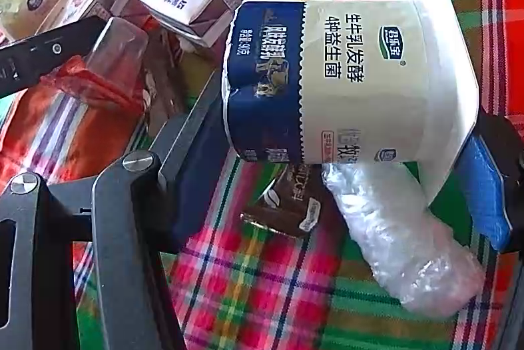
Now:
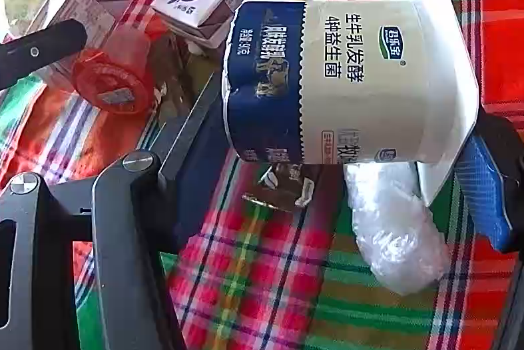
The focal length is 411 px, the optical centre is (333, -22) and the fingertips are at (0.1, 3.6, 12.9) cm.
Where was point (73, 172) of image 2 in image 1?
[59, 177]
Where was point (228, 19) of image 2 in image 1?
[223, 15]
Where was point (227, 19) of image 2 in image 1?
[222, 15]
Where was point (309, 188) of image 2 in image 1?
[315, 209]
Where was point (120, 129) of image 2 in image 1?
[107, 131]
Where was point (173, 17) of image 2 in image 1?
[162, 11]
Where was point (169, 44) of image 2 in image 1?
[159, 40]
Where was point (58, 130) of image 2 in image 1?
[44, 130]
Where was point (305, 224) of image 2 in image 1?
[310, 248]
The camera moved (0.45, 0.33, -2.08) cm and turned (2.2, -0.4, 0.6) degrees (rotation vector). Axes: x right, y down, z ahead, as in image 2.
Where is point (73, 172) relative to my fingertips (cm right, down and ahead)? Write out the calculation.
In image 1: (59, 177)
Lens distortion: too large to triangulate
Depth ≈ 18.3 cm
Right of the camera ≈ -15.0 cm
Down from the camera ≈ 11.2 cm
Offset = (right, down, depth) - fingertips = (-15.0, 11.2, 18.3) - (0.1, 3.6, 12.9) = (-15.1, 7.6, 5.4) cm
Between the fingers? no
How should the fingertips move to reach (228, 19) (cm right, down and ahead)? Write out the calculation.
In image 1: (223, 15)
Lens distortion: small
Without the rotation = (223, 15) rotated by (-2.2, 0.4, -0.6) degrees = (226, 32)
Parallax in y = 32 - 19 = 13 px
Pixels from centre = 32 - (-22) = 54 px
Depth = (focal length · move down - pixels from centre · move ahead) / parallax = (411 · 0.33 - 54 · (-2.08)) / 13 = (135.63 - (-112.32)) / 13 = 247.95 / 13 = 19.1 cm
Right of the camera = (x - centre x) · depth / focal length = (228 - 333) · 19.1 / 411 = -4.9 cm
Down from the camera = (y - centre y) · depth / focal length = (19 - (-22)) · 19.1 / 411 = 1.9 cm
Offset = (right, down, depth) - fingertips = (-4.9, 1.9, 19.1) - (0.1, 3.6, 12.9) = (-5.0, -1.7, 6.2) cm
Between the fingers? no
